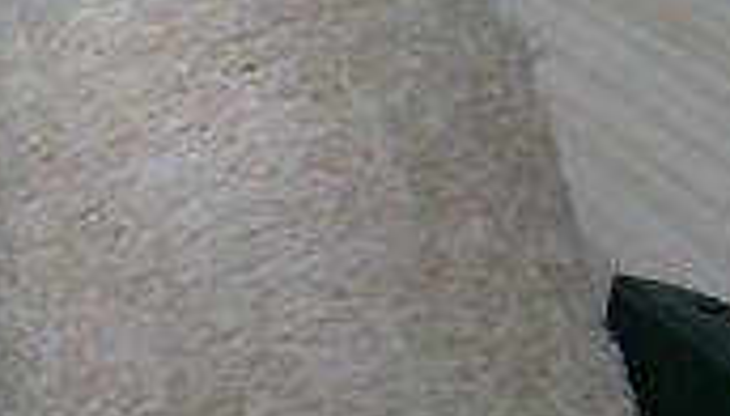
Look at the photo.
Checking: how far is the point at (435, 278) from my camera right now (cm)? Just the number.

7.4

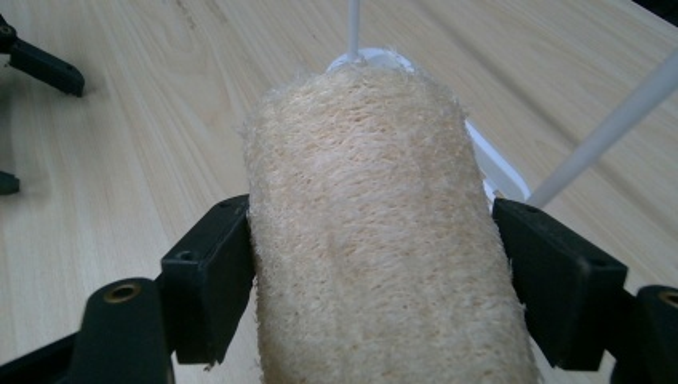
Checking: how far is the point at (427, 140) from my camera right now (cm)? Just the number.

7.6

